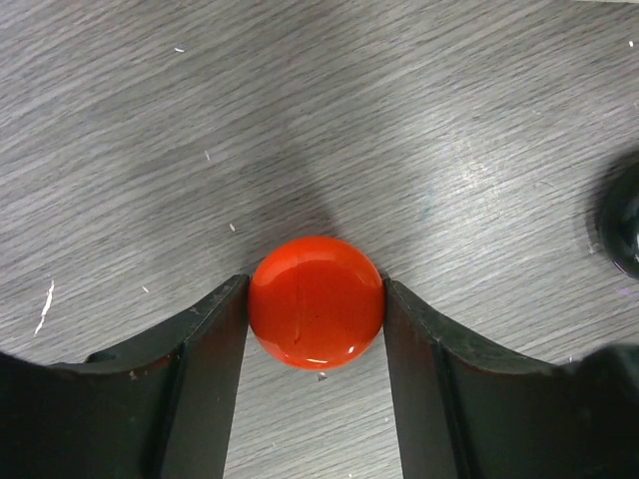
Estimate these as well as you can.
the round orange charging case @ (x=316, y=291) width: 47 millimeters
